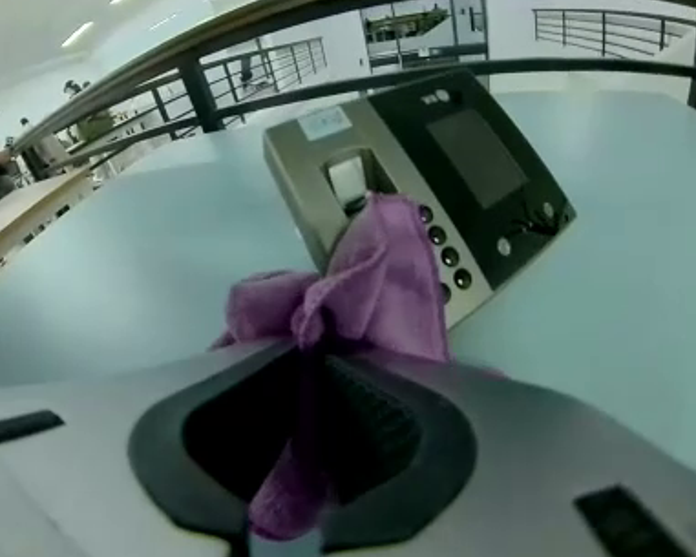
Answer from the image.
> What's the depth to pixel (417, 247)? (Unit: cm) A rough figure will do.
about 11 centimeters
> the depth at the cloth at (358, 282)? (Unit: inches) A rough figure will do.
about 4 inches
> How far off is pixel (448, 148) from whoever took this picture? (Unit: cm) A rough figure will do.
about 14 centimeters
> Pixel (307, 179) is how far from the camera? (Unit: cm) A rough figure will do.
about 12 centimeters
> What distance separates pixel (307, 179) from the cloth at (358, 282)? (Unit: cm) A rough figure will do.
about 5 centimeters
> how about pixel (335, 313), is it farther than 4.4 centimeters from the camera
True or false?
true
